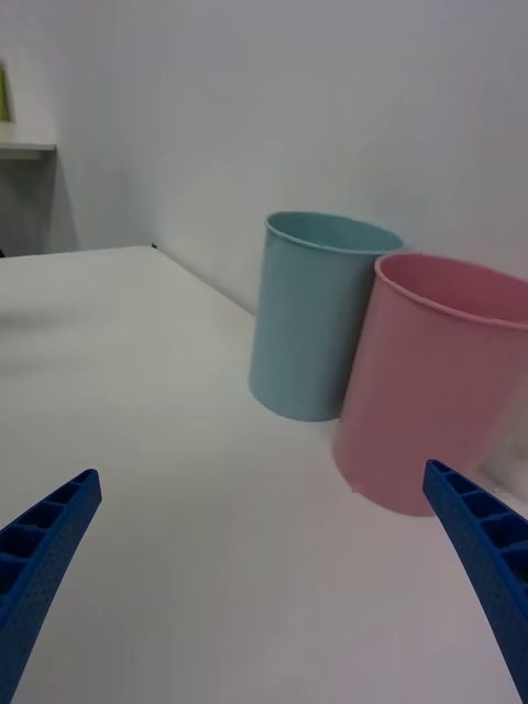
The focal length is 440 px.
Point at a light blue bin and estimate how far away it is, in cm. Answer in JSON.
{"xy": [314, 320], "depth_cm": 47.6}
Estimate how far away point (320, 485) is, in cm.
45.0
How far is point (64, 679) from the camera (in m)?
0.277
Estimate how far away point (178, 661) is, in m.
0.294
